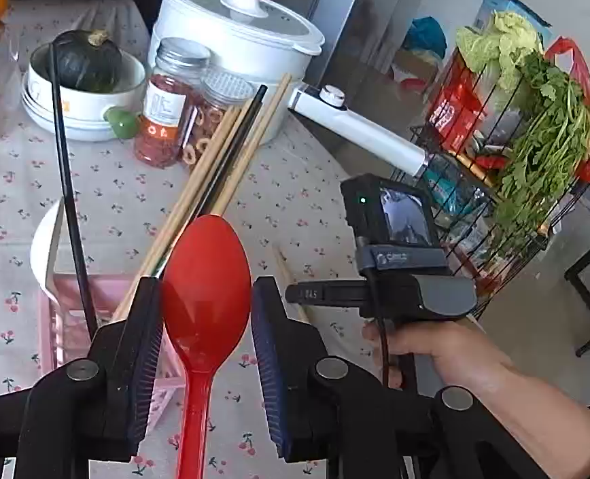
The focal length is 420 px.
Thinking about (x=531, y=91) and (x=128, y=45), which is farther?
(x=128, y=45)

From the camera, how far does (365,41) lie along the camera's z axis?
36.57 inches

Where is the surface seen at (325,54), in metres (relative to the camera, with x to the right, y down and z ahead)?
(0.070, -0.349, 0.743)

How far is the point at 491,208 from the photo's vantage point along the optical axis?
2.043 ft

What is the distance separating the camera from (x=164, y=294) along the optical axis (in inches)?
4.56

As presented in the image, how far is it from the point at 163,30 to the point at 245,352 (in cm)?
40.0

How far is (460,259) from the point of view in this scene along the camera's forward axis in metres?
0.691

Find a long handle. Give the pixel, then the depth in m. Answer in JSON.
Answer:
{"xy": [371, 135], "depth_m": 0.557}

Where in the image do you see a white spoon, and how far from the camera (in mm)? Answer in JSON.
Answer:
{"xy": [48, 249], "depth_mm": 183}

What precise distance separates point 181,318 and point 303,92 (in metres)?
0.488

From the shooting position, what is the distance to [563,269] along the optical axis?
2031 millimetres

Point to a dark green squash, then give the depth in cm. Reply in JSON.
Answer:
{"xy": [86, 64], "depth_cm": 40.1}

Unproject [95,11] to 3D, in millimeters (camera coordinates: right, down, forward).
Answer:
(-344, -404, 599)

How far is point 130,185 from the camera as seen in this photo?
1.425 ft

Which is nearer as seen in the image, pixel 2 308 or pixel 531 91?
pixel 2 308

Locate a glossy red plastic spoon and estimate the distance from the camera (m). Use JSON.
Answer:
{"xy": [205, 316], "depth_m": 0.115}

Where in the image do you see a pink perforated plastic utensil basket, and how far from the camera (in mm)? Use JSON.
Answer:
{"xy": [66, 323], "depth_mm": 214}

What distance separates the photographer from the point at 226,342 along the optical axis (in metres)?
0.118

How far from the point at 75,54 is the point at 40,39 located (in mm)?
228

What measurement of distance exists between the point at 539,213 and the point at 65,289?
0.577 meters

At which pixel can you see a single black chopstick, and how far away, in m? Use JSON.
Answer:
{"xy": [66, 187], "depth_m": 0.197}

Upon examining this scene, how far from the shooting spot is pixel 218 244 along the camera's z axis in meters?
0.129

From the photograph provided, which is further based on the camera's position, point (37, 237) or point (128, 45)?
point (128, 45)
